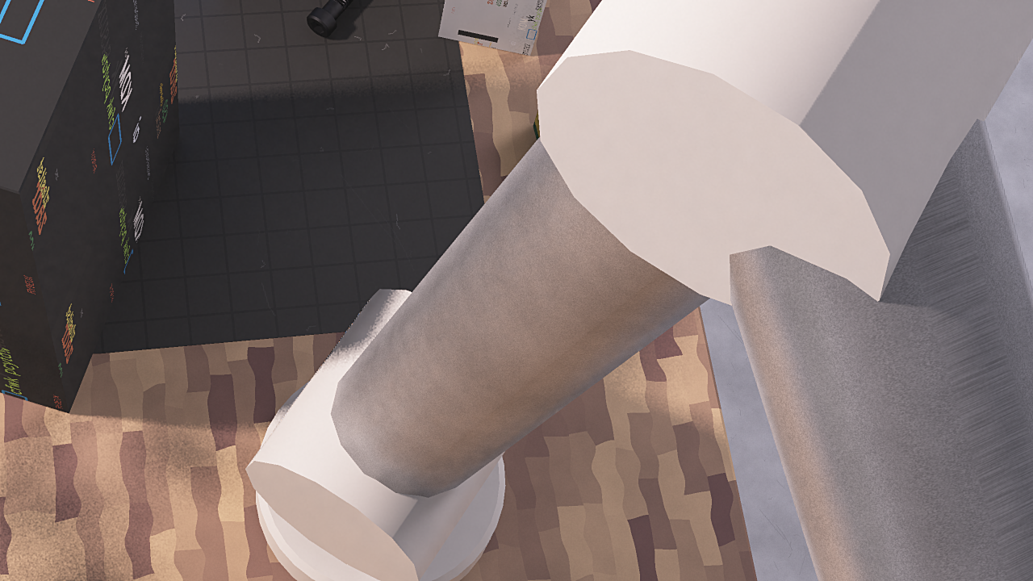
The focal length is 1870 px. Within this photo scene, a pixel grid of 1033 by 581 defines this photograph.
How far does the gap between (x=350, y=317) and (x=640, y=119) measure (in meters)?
0.65

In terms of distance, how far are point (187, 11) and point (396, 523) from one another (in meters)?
0.42

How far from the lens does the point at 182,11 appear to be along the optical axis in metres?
1.19

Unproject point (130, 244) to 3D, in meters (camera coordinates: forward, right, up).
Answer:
(1.108, -0.229, 0.027)

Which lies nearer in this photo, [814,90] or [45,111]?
[814,90]

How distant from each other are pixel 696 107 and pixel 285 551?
61.9cm

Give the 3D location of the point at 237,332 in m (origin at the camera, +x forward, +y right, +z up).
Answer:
(1.115, -0.167, -0.025)

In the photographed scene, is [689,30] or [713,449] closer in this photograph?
[689,30]

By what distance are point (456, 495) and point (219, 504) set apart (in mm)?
180

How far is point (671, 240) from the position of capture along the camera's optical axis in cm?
53.5

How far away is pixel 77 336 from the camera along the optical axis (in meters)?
1.04

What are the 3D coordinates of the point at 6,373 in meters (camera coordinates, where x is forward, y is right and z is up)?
(1.043, -0.285, -0.046)

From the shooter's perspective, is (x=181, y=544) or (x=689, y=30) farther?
(x=181, y=544)

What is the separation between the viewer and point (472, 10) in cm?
117.9

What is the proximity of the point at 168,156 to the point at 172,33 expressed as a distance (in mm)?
123

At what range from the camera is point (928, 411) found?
0.50 m

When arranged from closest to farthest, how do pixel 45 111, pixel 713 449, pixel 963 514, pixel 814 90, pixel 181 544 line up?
pixel 814 90, pixel 963 514, pixel 45 111, pixel 181 544, pixel 713 449

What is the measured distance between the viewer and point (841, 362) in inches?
19.96

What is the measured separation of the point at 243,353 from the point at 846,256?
26.42 inches

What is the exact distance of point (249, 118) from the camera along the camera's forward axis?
117.1cm

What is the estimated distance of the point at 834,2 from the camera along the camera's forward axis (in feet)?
1.54

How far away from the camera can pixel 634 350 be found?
0.70 meters

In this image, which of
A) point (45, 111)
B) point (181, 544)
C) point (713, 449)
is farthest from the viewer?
point (713, 449)
